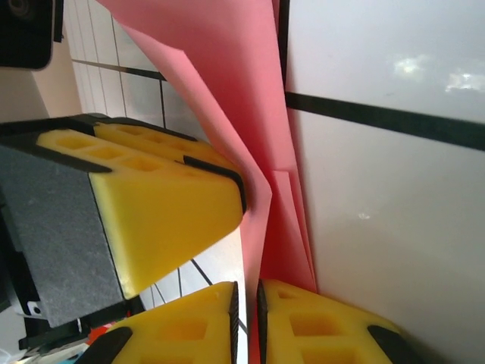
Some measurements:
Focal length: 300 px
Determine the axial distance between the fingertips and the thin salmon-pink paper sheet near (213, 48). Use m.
Along the gripper's pointing direction, the thin salmon-pink paper sheet near (213, 48) lies ahead of the fingertips by 0.03 m.
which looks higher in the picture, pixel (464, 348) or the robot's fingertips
In the picture, the robot's fingertips appear higher than pixel (464, 348).
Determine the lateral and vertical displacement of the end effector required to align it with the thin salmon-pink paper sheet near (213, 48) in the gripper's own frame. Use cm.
In gripper coordinates, pointing the fingers straight at the thin salmon-pink paper sheet near (213, 48) calls for a shift of 1 cm left and 7 cm up.
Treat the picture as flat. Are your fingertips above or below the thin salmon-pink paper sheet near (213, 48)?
The fingertips appear below the thin salmon-pink paper sheet near (213, 48) in the picture.
